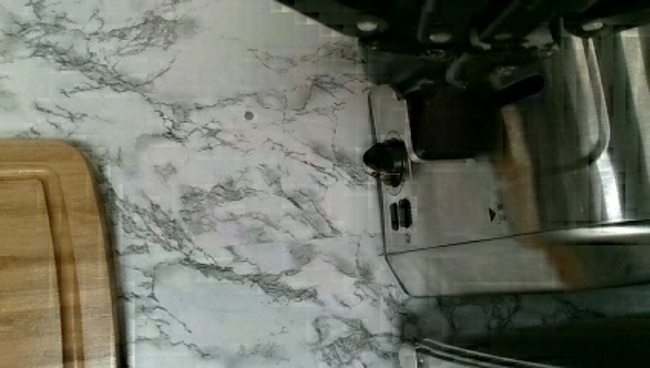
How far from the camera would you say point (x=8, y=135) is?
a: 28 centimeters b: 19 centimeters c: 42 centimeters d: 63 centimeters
a
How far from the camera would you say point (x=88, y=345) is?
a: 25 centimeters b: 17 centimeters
a
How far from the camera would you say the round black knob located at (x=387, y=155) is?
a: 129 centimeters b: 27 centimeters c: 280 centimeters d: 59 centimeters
b
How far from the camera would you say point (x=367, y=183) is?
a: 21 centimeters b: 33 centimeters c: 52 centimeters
b
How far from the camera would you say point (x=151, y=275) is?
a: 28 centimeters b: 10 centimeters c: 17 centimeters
a
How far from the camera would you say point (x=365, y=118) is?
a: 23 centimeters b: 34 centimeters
b
